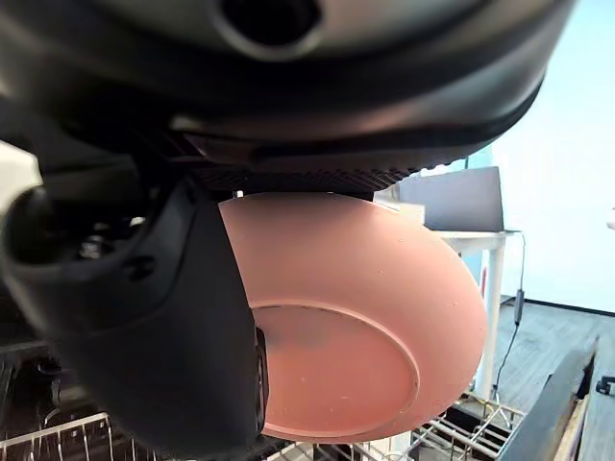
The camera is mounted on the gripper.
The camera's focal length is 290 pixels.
- Compare the depth of pixel (371, 400) and pixel (312, 60); which is closer to the camera?
- Pixel (312, 60).
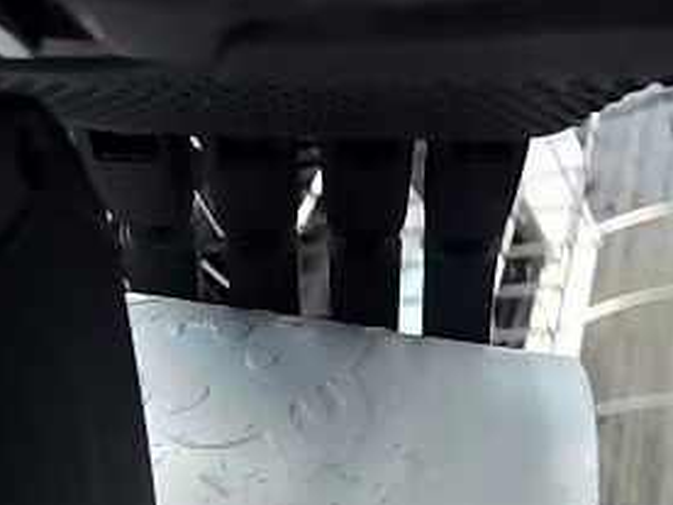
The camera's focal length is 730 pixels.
- Compare the depth of pixel (130, 496) and pixel (125, 208); which is closer to the camera?
- Pixel (130, 496).
